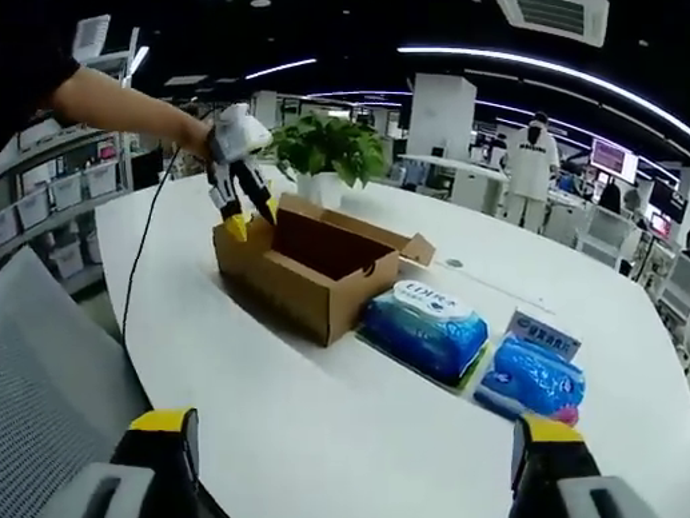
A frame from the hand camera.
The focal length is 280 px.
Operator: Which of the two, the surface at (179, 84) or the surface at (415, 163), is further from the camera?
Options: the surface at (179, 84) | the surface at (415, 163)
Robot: the surface at (179, 84)
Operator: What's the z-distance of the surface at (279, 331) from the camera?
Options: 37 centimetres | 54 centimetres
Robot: 37 centimetres
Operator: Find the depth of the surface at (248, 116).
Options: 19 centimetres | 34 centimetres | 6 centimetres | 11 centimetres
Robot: 34 centimetres
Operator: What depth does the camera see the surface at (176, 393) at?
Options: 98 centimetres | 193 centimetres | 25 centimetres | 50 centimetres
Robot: 25 centimetres
